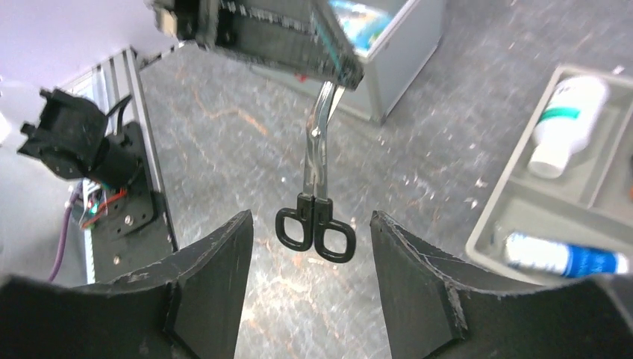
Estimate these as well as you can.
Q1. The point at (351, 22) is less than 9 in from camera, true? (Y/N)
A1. N.

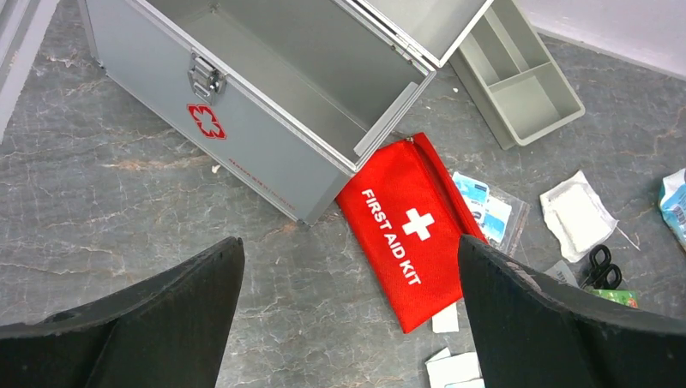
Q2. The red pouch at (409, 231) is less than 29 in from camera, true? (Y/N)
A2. Y.

